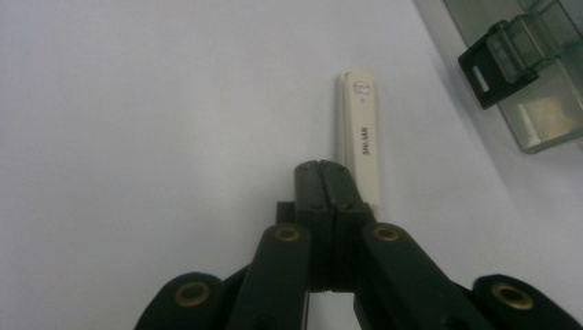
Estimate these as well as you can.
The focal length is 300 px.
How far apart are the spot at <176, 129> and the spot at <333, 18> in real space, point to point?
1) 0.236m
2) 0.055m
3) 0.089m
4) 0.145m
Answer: 3
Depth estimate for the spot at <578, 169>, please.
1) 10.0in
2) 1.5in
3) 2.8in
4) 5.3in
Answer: 4
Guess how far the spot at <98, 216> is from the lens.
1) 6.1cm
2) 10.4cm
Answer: 2
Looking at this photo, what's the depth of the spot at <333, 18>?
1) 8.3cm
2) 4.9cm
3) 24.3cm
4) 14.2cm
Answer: 4
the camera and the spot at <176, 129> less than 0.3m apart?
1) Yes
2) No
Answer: 1
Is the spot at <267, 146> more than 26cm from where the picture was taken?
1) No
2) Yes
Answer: 1
